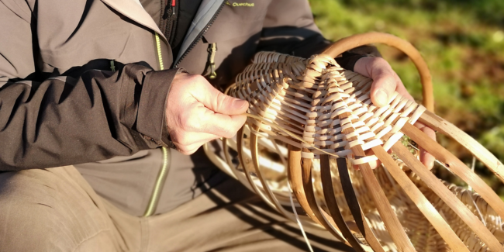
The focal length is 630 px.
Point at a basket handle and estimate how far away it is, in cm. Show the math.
Position in the image: (393, 43)
Edge pixels: (347, 36), (431, 78)
Size in the image = √((431 - 347)² + (78 - 36)²) = 94 px
Physical size ≈ 16.1 cm
Distance from the camera = focal length · physical size / size in the image = 630 · 16.1 / 94 = 107.9 cm
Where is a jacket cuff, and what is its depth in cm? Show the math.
Position in the image: (155, 106)
Edge pixels: (151, 140), (159, 70)
Size in the image = √((159 - 151)² + (140 - 70)²) = 70 px
Physical size ≈ 10.3 cm
Distance from the camera = focal length · physical size / size in the image = 630 · 10.3 / 70 = 92.7 cm
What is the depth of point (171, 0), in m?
1.080
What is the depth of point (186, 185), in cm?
122.7
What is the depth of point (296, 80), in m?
0.999
